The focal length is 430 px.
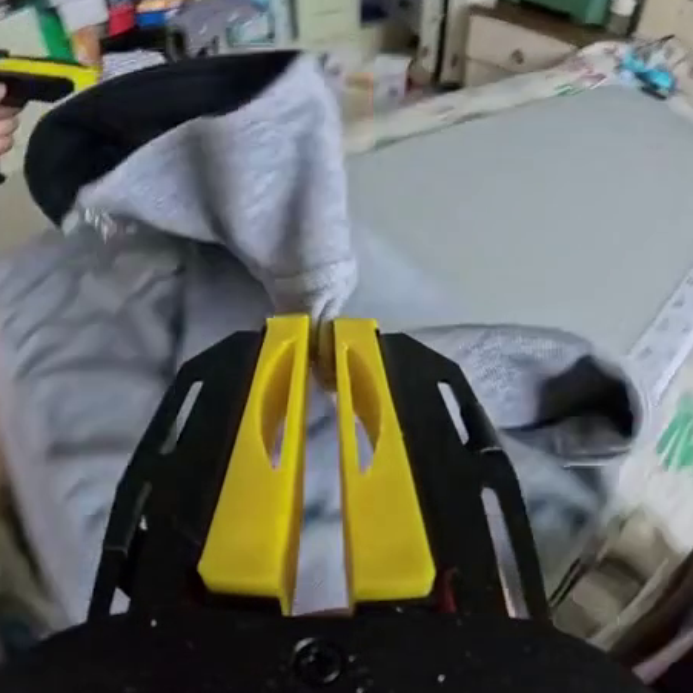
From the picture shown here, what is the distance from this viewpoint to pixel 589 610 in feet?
0.89

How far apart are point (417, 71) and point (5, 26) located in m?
2.03

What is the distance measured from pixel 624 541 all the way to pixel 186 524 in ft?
1.25

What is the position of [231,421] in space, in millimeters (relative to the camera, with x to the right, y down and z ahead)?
(-23, 15, 85)

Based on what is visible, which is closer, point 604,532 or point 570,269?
point 604,532

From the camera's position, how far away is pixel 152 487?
0.234 feet

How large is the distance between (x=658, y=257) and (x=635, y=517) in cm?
40.3

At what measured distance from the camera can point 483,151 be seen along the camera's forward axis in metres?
0.69

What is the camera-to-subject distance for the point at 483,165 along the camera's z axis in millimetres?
655

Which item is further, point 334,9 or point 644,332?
point 334,9

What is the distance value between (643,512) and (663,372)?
0.17 m

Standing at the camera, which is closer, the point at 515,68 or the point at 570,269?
the point at 570,269

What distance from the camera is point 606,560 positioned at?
298 mm

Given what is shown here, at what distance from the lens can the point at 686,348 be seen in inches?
17.32

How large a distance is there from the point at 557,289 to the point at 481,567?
0.48 metres

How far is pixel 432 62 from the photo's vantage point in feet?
6.49

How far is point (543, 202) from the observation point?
596mm

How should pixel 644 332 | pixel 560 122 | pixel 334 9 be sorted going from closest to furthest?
pixel 644 332, pixel 560 122, pixel 334 9

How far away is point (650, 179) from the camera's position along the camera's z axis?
67.6 cm

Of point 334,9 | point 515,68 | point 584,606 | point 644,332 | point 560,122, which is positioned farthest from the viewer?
point 334,9

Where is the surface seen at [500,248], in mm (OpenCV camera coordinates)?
(196, -123, 523)

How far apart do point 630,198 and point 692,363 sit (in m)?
0.34

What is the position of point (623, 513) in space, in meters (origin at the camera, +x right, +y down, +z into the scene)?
(0.251, 0.152, 0.332)
